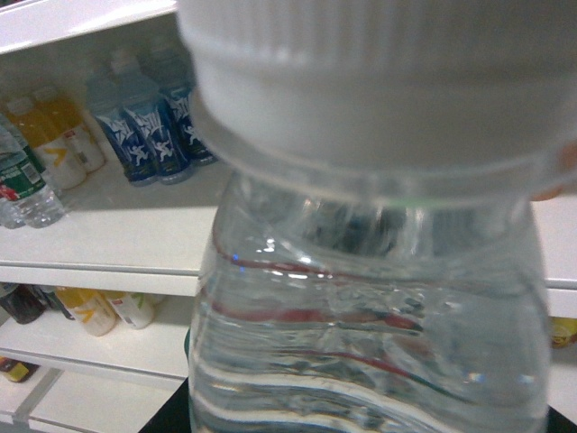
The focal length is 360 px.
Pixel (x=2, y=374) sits 103.8 cm from the camera.
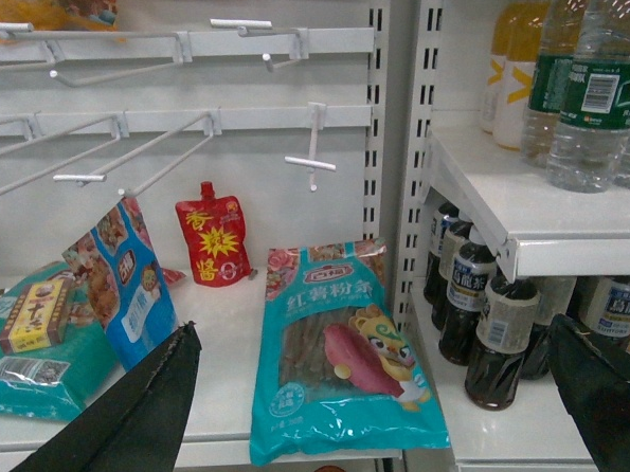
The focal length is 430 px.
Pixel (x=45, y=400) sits 45.8 cm from the camera.
